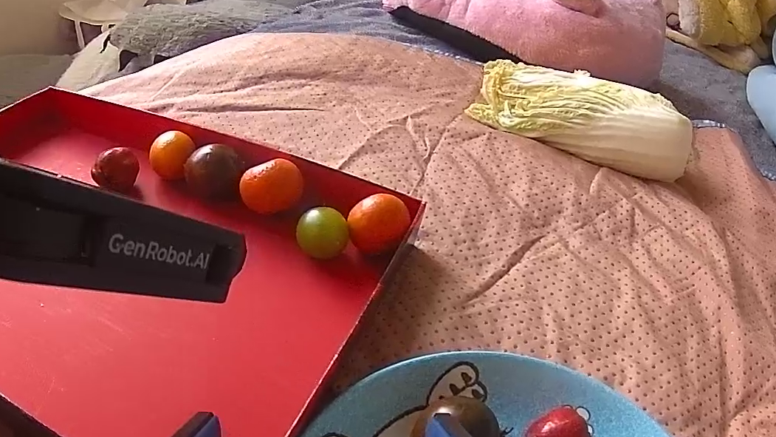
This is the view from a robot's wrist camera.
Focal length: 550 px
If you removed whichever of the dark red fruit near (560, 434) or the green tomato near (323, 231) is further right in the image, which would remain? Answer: the green tomato
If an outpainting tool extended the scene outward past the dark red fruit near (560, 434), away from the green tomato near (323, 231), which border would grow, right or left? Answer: right
